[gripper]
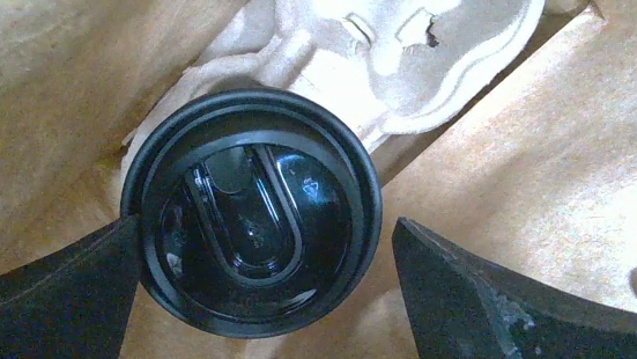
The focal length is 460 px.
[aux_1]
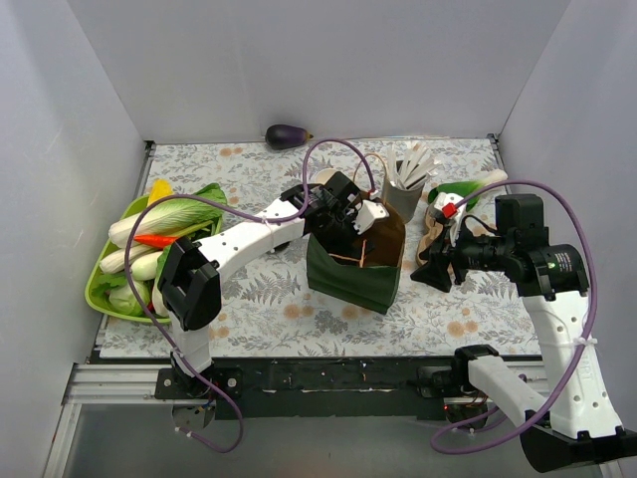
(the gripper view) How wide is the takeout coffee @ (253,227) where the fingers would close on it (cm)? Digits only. 8.3
